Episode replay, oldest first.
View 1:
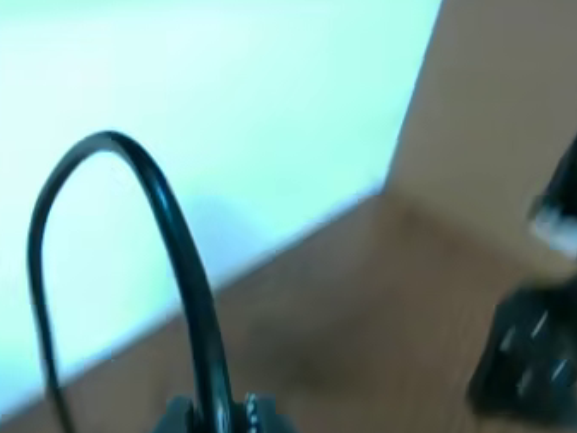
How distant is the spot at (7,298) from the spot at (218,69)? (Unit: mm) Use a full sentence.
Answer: In the real scene, the spot at (218,69) and the spot at (7,298) are separated by 262 mm, point to point.
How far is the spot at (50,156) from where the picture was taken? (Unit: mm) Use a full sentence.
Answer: From the lens, the spot at (50,156) is about 386 mm away.
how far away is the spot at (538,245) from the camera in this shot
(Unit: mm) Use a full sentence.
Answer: The depth of the spot at (538,245) is 825 mm.
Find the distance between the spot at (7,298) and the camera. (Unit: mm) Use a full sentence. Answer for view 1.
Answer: Measured from the camera, the spot at (7,298) is 413 mm away.
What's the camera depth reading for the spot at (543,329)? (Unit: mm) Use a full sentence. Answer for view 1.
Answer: The spot at (543,329) is at a depth of 274 mm.
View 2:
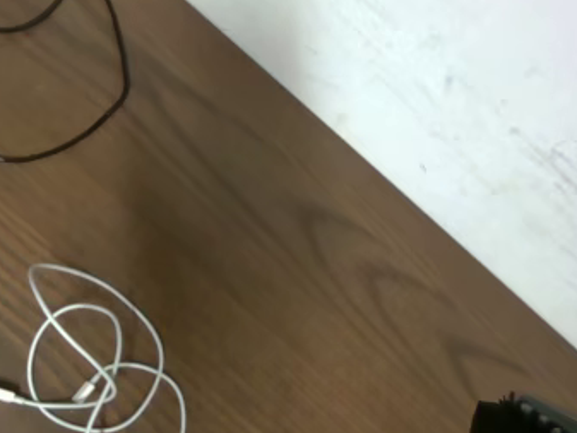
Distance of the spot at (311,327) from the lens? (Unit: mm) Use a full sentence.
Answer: Seen from the camera, the spot at (311,327) lies at a depth of 498 mm.
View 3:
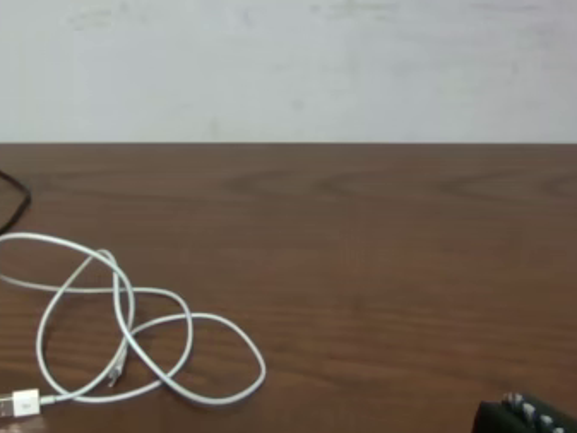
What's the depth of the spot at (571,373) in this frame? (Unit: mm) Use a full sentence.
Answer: The distance between the lens and the spot at (571,373) is 341 mm.
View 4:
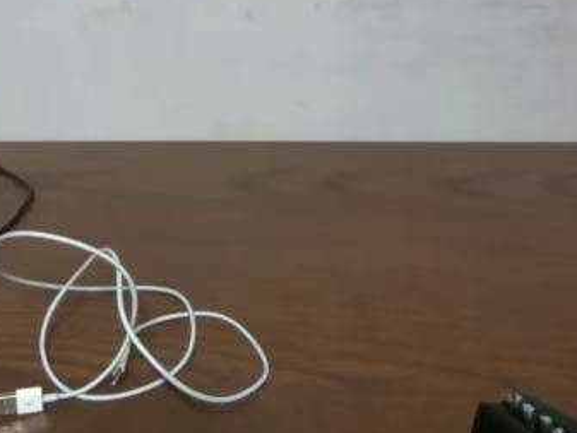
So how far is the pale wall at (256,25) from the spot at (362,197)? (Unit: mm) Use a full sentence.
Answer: From the pale wall at (256,25) to the spot at (362,197) it is 208 mm.
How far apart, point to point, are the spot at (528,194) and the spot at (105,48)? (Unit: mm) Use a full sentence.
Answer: Going straight from the spot at (528,194) to the spot at (105,48) covers 440 mm.
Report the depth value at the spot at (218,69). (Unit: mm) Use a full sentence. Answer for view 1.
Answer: The spot at (218,69) is at a depth of 490 mm.
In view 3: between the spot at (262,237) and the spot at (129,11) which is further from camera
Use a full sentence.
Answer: Of the spot at (262,237) and the spot at (129,11), the more remote from the camera is the spot at (129,11).
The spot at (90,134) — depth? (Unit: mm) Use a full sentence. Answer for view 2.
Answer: Relative to the camera, the spot at (90,134) sits at a depth of 461 mm.
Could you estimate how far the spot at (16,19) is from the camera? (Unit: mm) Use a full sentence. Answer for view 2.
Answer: The spot at (16,19) is at a depth of 463 mm.
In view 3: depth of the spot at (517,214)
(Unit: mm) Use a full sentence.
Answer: From where the picture was taken, the spot at (517,214) is about 503 mm away.
